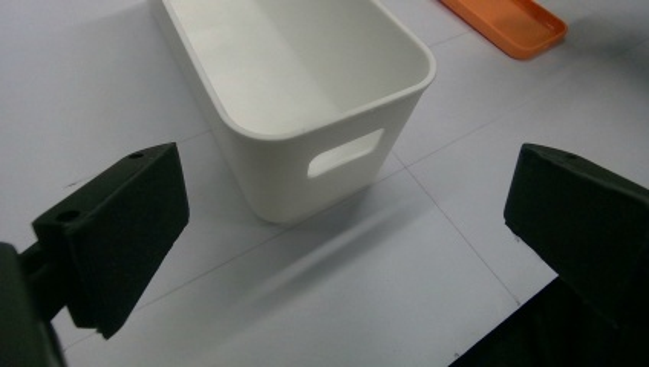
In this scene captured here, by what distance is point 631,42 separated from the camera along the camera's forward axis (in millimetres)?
329

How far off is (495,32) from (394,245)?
0.766 ft

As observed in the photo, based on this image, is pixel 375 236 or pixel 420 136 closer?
pixel 375 236

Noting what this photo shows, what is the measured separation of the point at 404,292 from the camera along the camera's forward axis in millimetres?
186

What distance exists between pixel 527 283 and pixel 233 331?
170 millimetres

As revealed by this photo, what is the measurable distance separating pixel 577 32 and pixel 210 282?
405mm

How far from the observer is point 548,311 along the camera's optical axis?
7.48 inches

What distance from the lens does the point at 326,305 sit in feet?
0.586

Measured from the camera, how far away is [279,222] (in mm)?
192

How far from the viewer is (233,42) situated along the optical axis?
10.90 inches

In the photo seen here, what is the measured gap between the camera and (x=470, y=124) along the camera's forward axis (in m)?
0.255

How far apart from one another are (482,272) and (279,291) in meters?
0.120

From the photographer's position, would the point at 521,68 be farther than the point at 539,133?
Yes

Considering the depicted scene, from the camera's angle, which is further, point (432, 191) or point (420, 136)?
point (420, 136)

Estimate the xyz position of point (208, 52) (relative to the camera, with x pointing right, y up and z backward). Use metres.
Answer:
(-0.092, 0.106, -0.267)

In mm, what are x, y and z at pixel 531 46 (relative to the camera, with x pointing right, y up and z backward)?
(196, 128, -309)

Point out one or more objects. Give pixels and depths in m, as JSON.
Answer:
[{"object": "case", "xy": [508, 23], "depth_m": 0.324}]

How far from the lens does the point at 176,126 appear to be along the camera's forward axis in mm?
230
